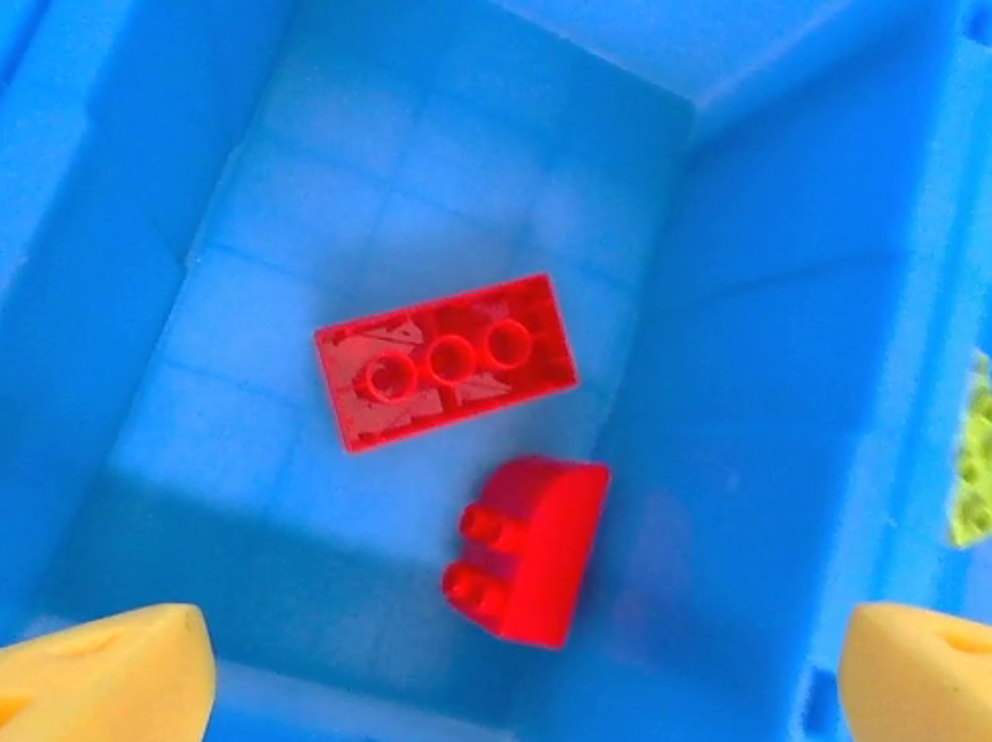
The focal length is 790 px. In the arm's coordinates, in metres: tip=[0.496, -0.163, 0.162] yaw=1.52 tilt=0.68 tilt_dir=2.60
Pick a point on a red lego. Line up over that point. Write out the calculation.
Red lego: pixel (413, 371)
Where the gripper would land: (351, 538)
Offset right in the image ≈ 0.011 m
Offset up in the image ≈ 0.045 m
Image right, in the arm's axes = (cos(yaw), sin(yaw)) = (cos(1.52), sin(1.52)) = (0.051, 0.999)
Image up, in the arm's axes = (-sin(yaw), cos(yaw)) = (-0.999, 0.051)
Move = offset right · image right + offset up · image up = 0.011 · (0.051, 0.999) + 0.045 · (-0.999, 0.051) = (-0.044, 0.013) m
New position = tip + move = (0.496, -0.163) + (-0.044, 0.013) = (0.452, -0.150) m
Length of the move = √((-0.044)² + 0.013²) = 0.046 m
Lined up before moving (within 0.02 m)? 0.046 ≥ 0.02, so no
